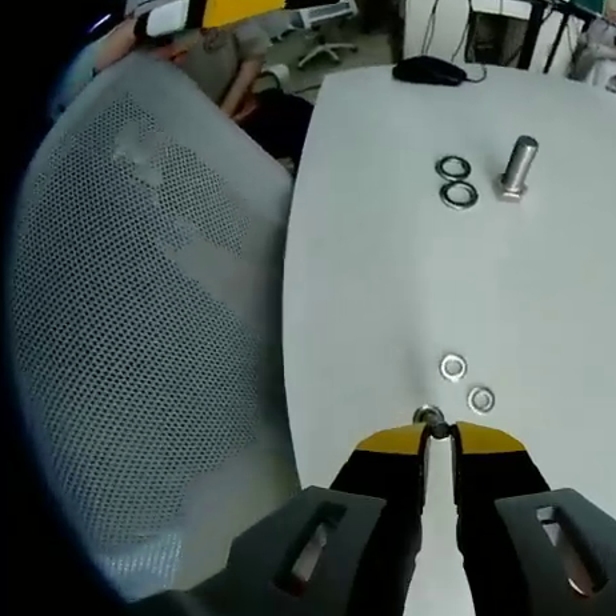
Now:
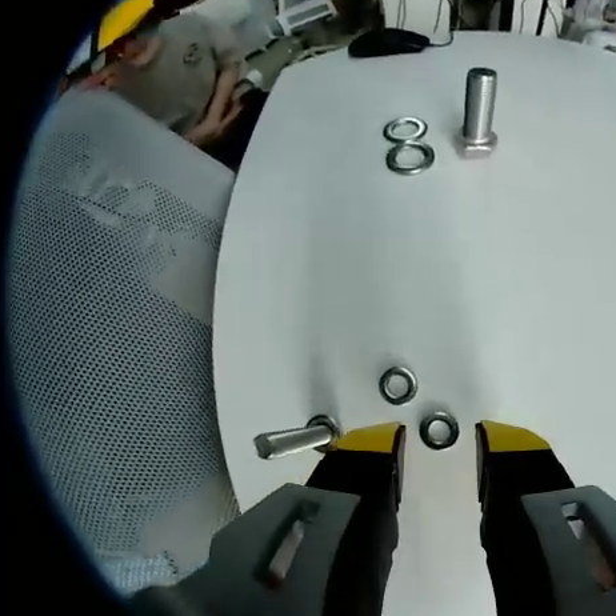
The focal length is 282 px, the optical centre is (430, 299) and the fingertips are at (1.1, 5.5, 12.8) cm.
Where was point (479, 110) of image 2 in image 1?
[519, 167]
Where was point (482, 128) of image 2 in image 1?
[517, 180]
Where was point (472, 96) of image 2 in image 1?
[516, 158]
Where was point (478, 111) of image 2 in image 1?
[518, 168]
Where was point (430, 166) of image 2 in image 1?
[474, 204]
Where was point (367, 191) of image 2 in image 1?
[421, 217]
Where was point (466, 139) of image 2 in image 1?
[503, 186]
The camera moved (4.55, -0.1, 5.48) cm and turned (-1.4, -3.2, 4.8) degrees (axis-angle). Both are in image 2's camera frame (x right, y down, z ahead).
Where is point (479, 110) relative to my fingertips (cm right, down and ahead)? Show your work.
Match in image 1: (519, 167)
Lens distortion: too large to triangulate
Depth by eye ~ 14.7 cm
Right of the camera ~ 3.1 cm
Down from the camera ~ -12.0 cm
Offset = (right, down, depth) - fingertips = (3.1, -12.0, 14.7) - (1.1, 5.5, 12.8) = (2.0, -17.5, 1.9) cm
Would the fingertips close on that exact spot? no
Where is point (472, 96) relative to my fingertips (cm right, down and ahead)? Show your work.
Match in image 1: (516, 158)
Lens distortion: too large to triangulate
Depth by eye ~ 13.9 cm
Right of the camera ~ 2.6 cm
Down from the camera ~ -12.4 cm
Offset = (right, down, depth) - fingertips = (2.6, -12.4, 13.9) - (1.1, 5.5, 12.8) = (1.5, -17.9, 1.1) cm
Would the fingertips close on that exact spot? no
